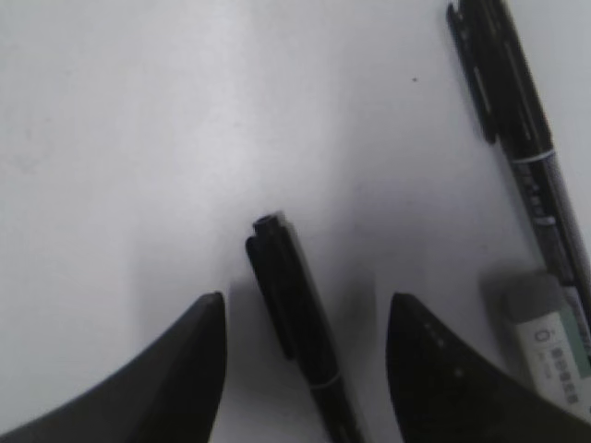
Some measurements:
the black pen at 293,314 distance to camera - 0.128 meters
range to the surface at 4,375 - 0.143 meters
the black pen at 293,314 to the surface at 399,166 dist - 0.051 meters
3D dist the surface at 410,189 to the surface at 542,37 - 0.052 meters
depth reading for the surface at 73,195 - 0.132 meters
